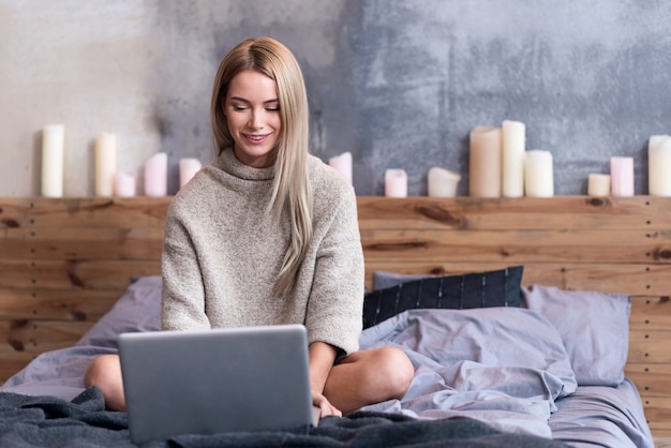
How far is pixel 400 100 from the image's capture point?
3.25m

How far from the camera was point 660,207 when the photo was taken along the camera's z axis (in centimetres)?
303

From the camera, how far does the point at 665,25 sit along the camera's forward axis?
10.2ft

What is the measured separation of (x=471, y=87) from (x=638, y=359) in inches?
40.0

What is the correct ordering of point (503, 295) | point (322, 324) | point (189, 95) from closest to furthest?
point (322, 324) → point (503, 295) → point (189, 95)

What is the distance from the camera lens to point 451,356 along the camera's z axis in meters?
2.54

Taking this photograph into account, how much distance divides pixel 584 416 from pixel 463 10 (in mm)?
1520

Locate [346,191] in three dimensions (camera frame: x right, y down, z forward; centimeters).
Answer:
(3, -8, 237)

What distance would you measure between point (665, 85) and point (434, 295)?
1036 mm

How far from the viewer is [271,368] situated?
160 centimetres

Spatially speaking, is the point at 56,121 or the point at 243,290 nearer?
the point at 243,290

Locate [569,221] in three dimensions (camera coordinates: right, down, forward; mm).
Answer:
(737, -8, 3080)

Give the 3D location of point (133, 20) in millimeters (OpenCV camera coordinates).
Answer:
(-707, -711, 3426)

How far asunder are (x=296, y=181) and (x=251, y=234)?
0.56 feet

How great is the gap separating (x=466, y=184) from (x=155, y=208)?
1.05 m

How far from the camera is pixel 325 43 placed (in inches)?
130

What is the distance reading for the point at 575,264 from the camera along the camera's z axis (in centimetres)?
309

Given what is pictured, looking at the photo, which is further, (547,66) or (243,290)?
(547,66)

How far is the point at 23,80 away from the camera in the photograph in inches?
138

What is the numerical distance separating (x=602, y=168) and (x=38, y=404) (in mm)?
1976

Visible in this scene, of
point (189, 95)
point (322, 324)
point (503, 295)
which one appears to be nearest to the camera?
point (322, 324)

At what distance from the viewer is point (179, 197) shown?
2424mm

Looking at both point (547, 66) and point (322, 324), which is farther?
point (547, 66)
